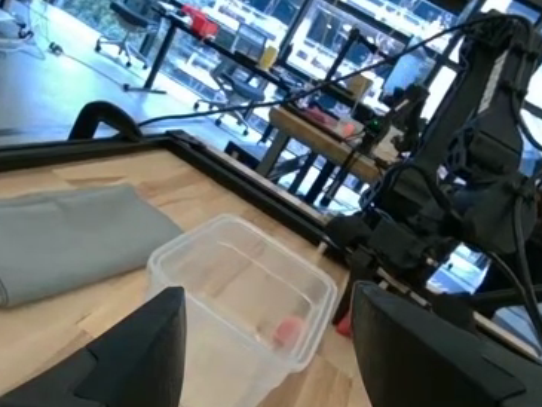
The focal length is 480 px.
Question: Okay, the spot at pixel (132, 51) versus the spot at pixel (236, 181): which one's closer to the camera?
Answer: spot at pixel (236, 181)

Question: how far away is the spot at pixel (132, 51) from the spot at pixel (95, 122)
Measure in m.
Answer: 3.82

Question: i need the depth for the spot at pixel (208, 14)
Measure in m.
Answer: 3.93

